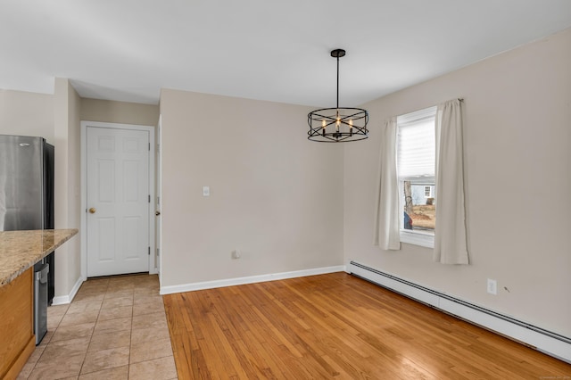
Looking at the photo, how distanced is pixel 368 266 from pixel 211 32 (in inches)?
137

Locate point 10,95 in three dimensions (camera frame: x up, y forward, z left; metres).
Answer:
(1.17, 3.96, 3.41)

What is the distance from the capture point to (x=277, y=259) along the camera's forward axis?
4480 millimetres

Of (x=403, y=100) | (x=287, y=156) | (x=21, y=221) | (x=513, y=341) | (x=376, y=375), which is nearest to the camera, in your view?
(x=376, y=375)

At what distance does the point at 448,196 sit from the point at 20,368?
378 centimetres

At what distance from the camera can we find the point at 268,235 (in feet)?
14.5

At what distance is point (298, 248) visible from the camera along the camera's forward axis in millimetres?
4617

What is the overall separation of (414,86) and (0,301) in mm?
4141

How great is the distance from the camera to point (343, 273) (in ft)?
15.7

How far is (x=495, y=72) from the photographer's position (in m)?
2.88

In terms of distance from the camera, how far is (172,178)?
12.8ft

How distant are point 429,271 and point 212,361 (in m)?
2.45

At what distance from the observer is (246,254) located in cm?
429

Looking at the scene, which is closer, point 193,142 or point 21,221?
point 21,221

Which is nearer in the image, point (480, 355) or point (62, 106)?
point (480, 355)

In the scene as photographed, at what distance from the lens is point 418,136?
373cm

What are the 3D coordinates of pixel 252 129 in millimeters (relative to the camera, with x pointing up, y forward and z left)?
(815, 4324, 441)

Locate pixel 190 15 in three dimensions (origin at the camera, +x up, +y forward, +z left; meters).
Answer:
(1.23, 2.24, 0.67)

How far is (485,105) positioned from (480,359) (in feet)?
7.08

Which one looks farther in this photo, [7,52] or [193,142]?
[193,142]

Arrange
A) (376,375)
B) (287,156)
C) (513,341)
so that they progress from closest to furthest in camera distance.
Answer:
(376,375)
(513,341)
(287,156)

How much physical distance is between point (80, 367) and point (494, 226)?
3.55 metres

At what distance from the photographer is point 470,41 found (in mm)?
2602
